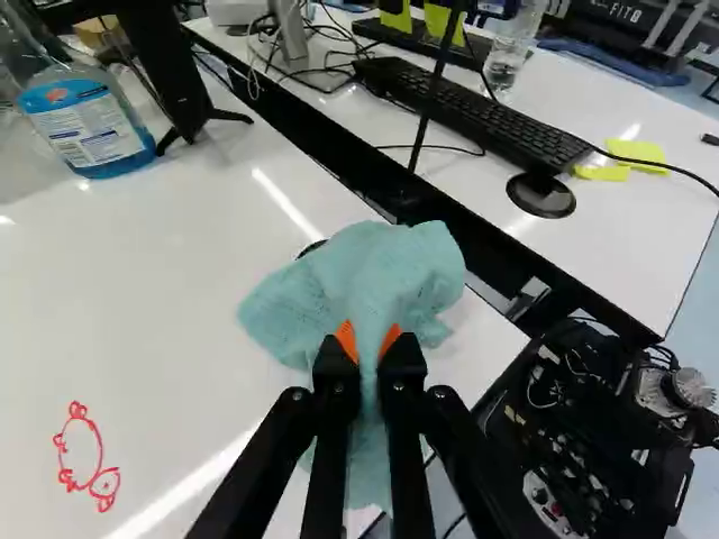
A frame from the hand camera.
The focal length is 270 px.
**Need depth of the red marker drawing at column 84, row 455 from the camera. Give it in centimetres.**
19.6 centimetres

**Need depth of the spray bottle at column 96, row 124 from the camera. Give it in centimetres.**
31.7 centimetres

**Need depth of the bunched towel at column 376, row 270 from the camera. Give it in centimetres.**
17.9 centimetres

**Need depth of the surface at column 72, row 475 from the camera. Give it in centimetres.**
18.8 centimetres

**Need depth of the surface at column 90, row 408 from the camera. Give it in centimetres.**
21.4 centimetres

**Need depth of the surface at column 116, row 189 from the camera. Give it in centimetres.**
35.8 centimetres

